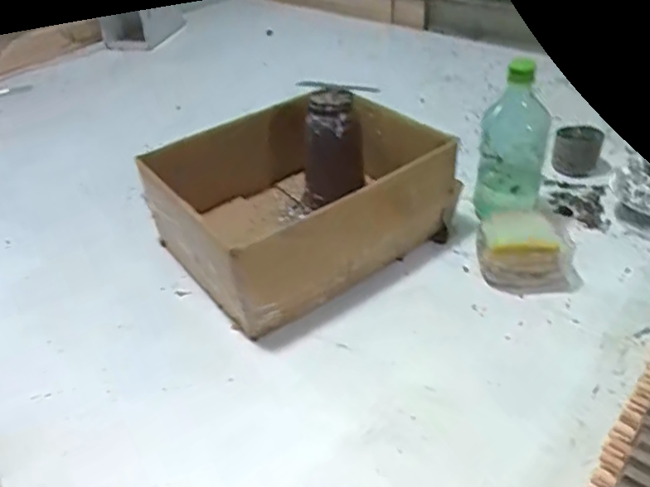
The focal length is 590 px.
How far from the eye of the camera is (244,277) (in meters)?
0.58

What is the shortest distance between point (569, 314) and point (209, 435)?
0.40m

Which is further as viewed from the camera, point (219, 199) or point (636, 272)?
point (219, 199)

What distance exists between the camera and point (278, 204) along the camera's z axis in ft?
2.69

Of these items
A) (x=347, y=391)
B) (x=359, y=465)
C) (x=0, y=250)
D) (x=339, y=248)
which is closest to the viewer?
(x=359, y=465)

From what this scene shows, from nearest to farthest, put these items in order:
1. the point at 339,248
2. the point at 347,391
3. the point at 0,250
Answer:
the point at 347,391 < the point at 339,248 < the point at 0,250

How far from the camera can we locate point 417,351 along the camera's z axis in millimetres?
612

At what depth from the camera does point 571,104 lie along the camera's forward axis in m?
1.02

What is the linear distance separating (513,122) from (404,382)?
13.48 inches

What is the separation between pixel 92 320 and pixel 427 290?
382 millimetres

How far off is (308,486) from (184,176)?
40.6cm

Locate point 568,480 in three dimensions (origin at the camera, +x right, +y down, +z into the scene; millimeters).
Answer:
(204, 199, 492)

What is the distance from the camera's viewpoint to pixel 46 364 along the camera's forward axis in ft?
2.02

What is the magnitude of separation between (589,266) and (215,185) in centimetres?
48.2

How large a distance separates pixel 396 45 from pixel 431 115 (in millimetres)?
328

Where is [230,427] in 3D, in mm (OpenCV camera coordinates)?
(-89, 174, 552)

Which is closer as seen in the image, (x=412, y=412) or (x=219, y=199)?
(x=412, y=412)

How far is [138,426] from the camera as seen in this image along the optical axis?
559 mm

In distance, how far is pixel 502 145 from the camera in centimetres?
71.2

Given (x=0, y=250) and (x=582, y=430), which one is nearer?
(x=582, y=430)

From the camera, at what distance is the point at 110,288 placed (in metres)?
0.70

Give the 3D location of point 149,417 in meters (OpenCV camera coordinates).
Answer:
(-0.169, 0.169, 0.566)

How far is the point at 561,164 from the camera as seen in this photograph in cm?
87.1
